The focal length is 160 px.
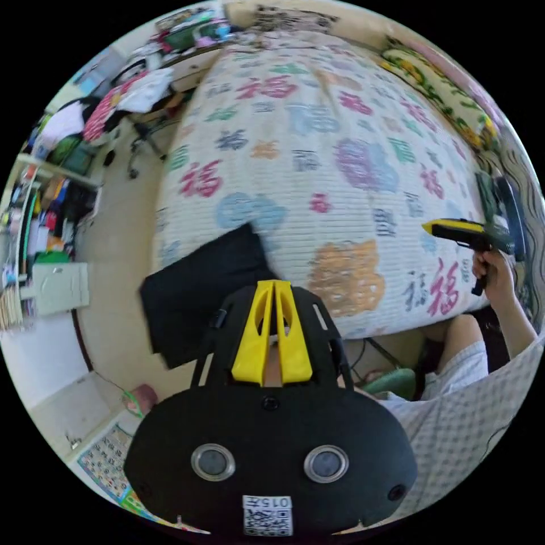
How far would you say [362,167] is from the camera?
0.37 metres

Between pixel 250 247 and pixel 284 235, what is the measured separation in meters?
0.09

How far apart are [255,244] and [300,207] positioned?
0.16 m

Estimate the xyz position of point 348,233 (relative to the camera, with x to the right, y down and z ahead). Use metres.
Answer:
(0.200, -0.121, 0.397)

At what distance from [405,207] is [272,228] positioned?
43.0 centimetres

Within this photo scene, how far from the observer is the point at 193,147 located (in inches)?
15.27

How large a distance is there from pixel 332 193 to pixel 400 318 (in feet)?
1.44

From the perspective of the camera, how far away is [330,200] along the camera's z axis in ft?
1.28

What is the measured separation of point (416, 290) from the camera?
1.302ft

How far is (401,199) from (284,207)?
1.255ft

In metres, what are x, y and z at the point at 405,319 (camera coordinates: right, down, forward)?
(0.429, 0.135, 0.414)

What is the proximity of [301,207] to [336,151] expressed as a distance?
0.23 metres

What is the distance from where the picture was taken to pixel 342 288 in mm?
406

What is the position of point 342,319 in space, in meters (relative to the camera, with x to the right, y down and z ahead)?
(0.186, 0.115, 0.411)

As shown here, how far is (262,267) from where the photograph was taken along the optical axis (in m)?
0.39

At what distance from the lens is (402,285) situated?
39.8 cm

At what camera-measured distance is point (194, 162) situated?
1.283 feet

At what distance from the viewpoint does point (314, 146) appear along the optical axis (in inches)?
14.72
